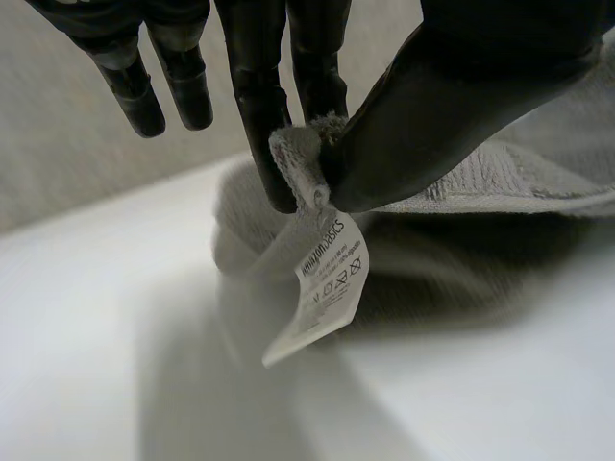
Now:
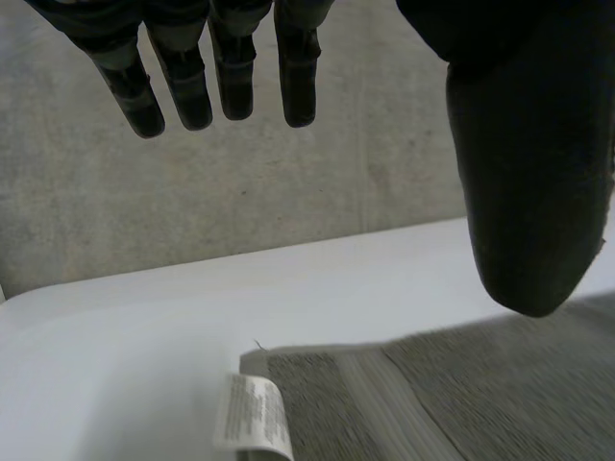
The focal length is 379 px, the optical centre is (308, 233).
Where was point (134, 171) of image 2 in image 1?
[41, 109]
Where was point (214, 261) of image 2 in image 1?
[151, 188]
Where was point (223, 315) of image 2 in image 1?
[153, 227]
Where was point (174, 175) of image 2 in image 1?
[86, 107]
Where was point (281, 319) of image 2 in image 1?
[206, 220]
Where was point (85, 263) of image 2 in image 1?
[20, 212]
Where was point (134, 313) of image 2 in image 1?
[69, 242]
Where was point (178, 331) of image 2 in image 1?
[110, 247]
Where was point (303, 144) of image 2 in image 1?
[215, 53]
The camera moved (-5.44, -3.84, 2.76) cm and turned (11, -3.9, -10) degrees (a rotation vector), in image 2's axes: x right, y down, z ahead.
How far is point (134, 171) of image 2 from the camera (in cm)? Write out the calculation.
Match in image 1: (41, 109)
Lens distortion: small
Corrected for the turn = (41, 109) rotated by (-11, 3.9, 10) degrees = (107, 151)
Shift in x = 107 - 134 = -27 px
Pixels from centre = 107 - 308 = -201 px
Depth = (focal length * move right - pixels from centre * move ahead) / shift = (379 * (-5.44) - (-201) * 2.76) / (-27) = (-2061.76 - (-554.76)) / (-27) = -1507 / (-27) = 55.8 cm
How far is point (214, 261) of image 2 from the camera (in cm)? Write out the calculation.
Match in image 1: (151, 188)
Lens distortion: small
Corrected for the turn = (151, 188) rotated by (-11, 3.9, 10) degrees = (185, 237)
Shift in x = 185 - 214 = -29 px
Pixels from centre = 185 - 308 = -123 px
Depth = (focal length * move right - pixels from centre * move ahead) / shift = (379 * (-5.44) - (-123) * 2.76) / (-29) = (-2061.76 - (-339.48)) / (-29) = -1722.28 / (-29) = 59.4 cm
